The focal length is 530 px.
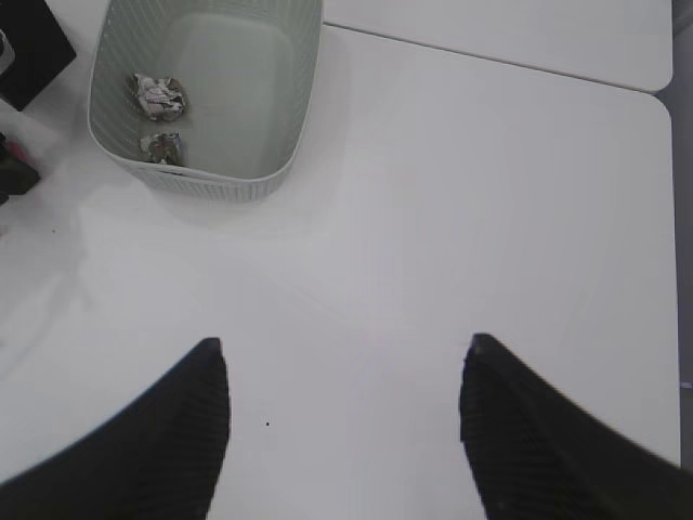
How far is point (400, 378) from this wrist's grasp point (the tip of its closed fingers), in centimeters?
34.3

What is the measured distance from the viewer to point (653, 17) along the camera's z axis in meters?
0.58

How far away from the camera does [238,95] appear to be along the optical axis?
1.610 ft

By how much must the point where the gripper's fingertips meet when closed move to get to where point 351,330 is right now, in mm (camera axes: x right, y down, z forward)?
(3, 53, 331)

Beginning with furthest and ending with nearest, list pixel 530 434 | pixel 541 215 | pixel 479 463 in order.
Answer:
pixel 541 215 > pixel 479 463 > pixel 530 434

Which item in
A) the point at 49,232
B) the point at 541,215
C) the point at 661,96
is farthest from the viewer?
the point at 661,96

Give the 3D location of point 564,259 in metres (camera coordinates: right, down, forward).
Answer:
(0.201, 0.019, 0.498)

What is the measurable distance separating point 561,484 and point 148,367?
0.40m

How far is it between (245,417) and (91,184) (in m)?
0.23

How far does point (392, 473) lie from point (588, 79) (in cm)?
43.0

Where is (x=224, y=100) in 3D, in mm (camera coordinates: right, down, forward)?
(-113, -127, 488)

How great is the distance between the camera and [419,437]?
0.44m

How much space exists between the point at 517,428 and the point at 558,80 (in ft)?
1.74

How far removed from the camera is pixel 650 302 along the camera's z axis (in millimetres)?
500

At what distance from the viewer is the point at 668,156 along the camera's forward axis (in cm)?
54.2

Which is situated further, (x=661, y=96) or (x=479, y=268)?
(x=661, y=96)

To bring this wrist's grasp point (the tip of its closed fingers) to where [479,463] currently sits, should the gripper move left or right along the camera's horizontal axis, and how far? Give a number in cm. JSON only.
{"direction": "right", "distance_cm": 2.7}

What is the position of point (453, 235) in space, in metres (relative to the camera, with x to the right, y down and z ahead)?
(0.096, -0.003, 0.487)

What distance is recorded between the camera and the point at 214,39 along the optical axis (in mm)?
501

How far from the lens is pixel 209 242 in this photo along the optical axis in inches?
17.87

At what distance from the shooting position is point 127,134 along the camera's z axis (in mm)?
437

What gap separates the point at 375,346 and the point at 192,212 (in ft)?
0.64

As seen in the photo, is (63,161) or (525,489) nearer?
(525,489)

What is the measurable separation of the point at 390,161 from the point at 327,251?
0.10 meters

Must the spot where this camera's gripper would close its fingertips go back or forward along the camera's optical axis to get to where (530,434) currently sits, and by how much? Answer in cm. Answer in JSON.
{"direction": "back", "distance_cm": 3.9}

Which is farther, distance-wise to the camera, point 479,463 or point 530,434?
point 479,463

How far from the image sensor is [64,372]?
41.3 centimetres
